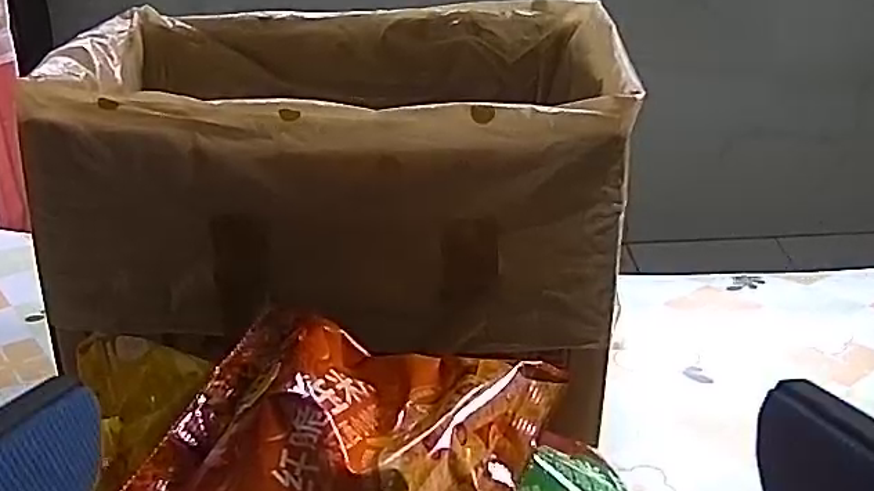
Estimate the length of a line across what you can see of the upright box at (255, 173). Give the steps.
Actual span ≈ 29.5 cm
Opposite edges: (21, 142), (623, 224)
Span in pixels = sqrt((623 - 21)^2 + (224 - 142)^2) = 608 px
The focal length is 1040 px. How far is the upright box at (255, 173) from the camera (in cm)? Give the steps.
Depth = focal length * actual span / span in pixels = 1040 * 29.5 / 608 = 50.5 cm
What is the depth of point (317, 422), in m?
0.357
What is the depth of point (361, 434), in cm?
36.1
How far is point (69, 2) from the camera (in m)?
1.752
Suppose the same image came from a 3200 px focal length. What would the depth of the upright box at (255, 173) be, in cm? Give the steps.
Depth = focal length * actual span / span in pixels = 3200 * 29.5 / 608 = 155.3 cm
